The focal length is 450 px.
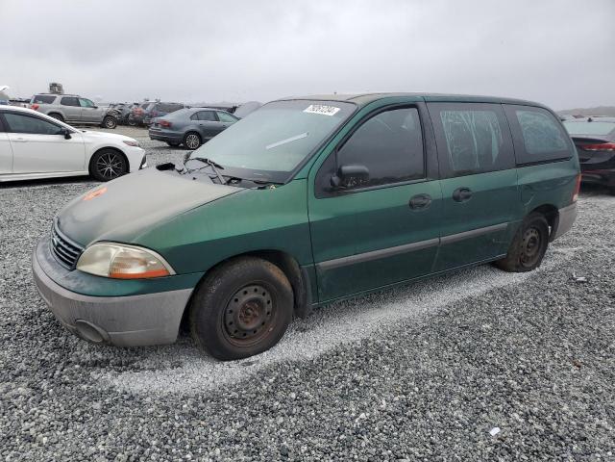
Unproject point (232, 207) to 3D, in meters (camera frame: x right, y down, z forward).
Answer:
(-0.44, -0.14, 2.68)

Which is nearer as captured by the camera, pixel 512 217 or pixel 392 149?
pixel 392 149

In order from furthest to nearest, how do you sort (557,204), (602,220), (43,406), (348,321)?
(602,220) → (557,204) → (348,321) → (43,406)

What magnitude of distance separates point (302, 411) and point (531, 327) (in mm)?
1993

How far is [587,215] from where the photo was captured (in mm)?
7129

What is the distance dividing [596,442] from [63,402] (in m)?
2.77

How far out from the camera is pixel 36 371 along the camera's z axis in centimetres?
269

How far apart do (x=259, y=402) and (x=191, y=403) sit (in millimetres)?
373

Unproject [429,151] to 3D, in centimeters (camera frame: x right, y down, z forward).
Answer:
(92, -60, 343)

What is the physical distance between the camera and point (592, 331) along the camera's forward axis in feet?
11.2

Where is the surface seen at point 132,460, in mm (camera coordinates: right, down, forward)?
(-806, 1054, 2090)

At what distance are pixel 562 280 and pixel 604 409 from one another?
2044mm

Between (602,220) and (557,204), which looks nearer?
(557,204)

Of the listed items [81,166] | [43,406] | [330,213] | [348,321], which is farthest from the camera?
[81,166]

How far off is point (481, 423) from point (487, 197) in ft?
6.47

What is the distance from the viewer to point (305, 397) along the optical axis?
8.42 feet

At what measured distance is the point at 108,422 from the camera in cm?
232

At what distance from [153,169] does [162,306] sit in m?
1.45

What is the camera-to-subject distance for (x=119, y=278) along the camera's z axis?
8.06ft

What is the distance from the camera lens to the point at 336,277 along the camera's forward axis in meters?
3.05

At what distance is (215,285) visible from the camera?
8.59ft

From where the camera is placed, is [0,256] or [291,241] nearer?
[291,241]

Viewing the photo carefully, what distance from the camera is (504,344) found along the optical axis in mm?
3186
